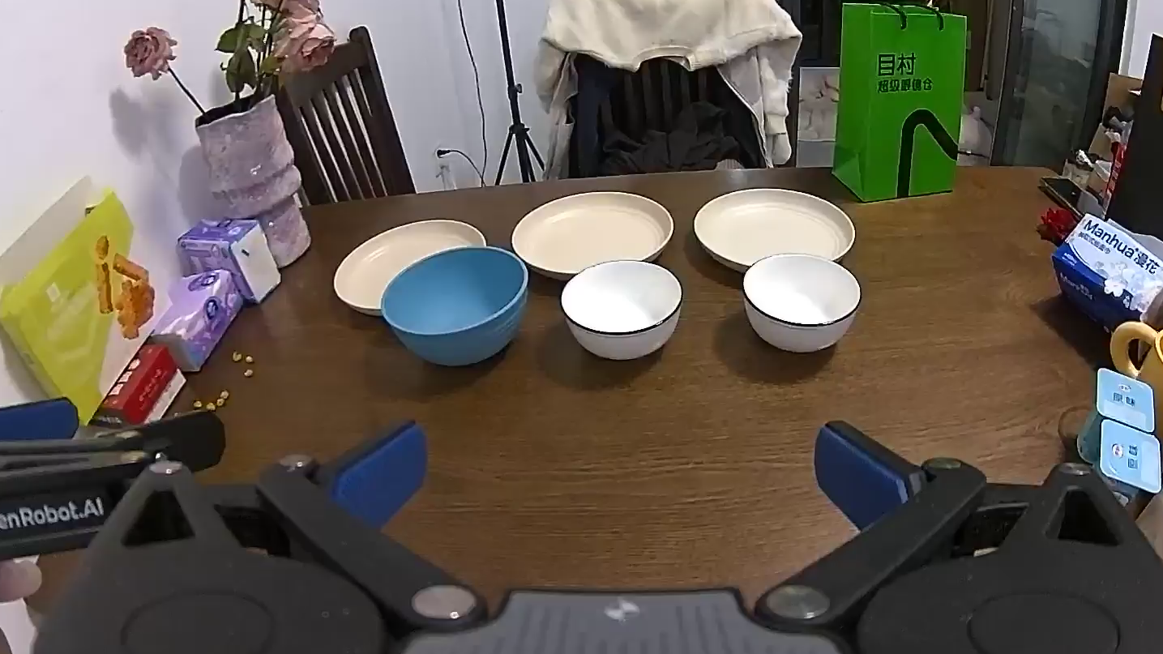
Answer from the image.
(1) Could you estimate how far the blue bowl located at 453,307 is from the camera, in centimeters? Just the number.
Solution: 64.4
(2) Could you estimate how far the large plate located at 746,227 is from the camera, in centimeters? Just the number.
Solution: 76.7
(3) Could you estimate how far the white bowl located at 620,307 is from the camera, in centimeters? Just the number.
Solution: 62.0
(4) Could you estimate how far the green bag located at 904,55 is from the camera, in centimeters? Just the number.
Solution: 71.6
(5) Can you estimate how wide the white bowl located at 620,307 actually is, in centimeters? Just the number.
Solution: 11.3
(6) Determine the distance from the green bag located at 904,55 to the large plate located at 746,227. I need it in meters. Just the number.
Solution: 0.330
